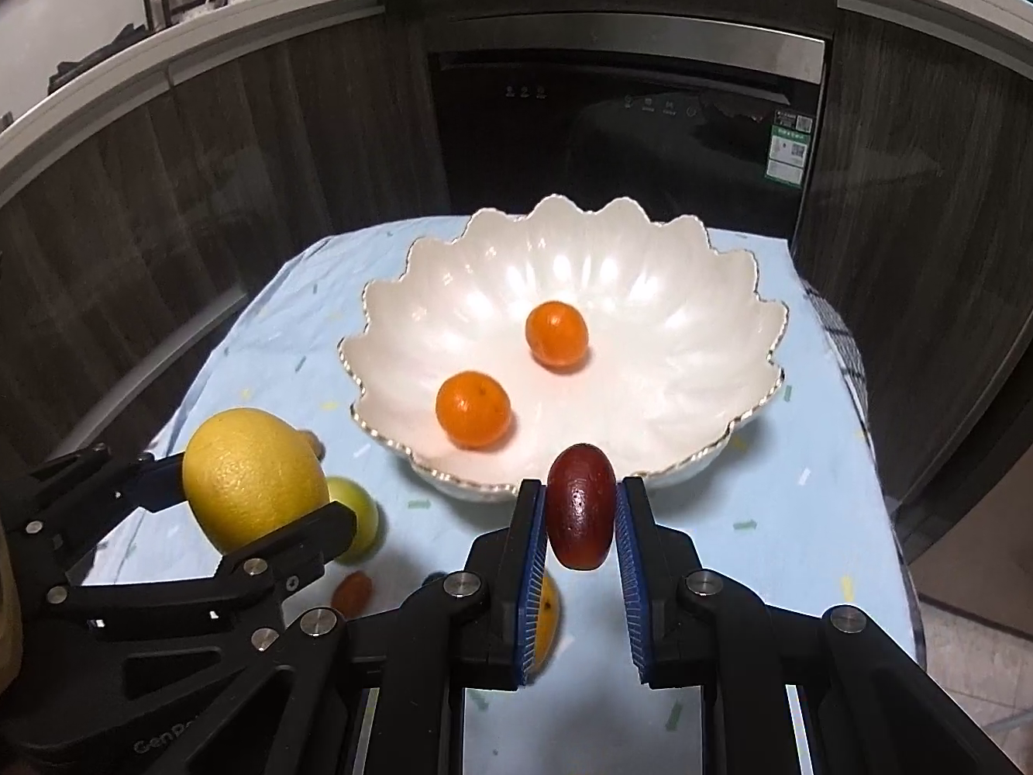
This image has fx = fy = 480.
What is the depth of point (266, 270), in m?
0.586
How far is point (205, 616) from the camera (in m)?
0.078
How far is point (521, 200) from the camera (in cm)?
71.7
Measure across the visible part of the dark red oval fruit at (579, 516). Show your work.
Physical size ≈ 3.3 cm
Opposite edges: (577, 570), (583, 444)
Size in the image = √((583 − 577)² + (570 − 444)²) = 126 px
